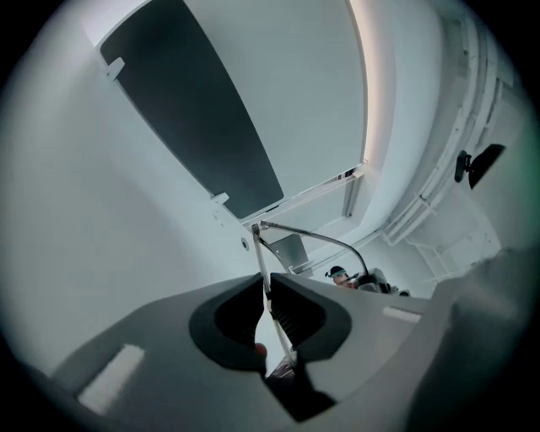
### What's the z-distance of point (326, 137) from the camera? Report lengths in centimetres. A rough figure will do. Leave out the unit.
62

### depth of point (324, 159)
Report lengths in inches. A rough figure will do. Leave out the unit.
29

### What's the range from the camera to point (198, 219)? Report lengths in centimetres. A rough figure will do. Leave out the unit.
33

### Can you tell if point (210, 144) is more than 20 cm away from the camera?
Yep.

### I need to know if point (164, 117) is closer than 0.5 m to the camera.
Yep.

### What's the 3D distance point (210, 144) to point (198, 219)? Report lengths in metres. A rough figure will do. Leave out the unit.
0.22

